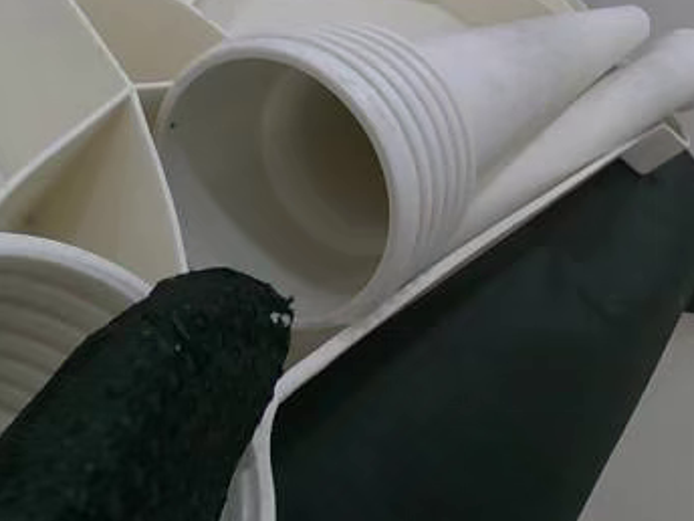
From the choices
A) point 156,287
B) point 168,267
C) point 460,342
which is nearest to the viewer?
point 156,287

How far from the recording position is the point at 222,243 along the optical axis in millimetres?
164

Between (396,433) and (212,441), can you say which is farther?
(396,433)

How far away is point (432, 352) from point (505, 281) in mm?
68

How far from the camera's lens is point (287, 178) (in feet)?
0.576

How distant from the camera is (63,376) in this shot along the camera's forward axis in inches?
2.99

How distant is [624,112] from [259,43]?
0.841ft

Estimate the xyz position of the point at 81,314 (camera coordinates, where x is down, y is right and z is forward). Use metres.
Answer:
(0.007, -0.035, 0.116)

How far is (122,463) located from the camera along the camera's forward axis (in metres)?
0.067

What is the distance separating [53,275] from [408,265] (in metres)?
0.062

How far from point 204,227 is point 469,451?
0.348 ft

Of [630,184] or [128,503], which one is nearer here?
[128,503]

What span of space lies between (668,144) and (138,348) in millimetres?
466

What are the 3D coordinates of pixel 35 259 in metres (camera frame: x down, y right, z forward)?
(0.000, -0.039, 0.108)

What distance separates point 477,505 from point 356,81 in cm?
12.5

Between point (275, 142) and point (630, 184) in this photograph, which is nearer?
point (275, 142)

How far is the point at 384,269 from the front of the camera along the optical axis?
0.143 metres

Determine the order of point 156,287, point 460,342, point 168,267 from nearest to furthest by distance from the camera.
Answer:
point 156,287 → point 168,267 → point 460,342

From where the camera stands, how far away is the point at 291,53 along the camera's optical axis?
143 mm

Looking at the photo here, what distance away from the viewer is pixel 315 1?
294mm

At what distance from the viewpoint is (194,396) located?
0.254 feet

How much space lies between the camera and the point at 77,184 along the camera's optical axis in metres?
0.149

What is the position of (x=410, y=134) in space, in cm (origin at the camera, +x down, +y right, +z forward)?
(-2.2, 1.1, 14.5)
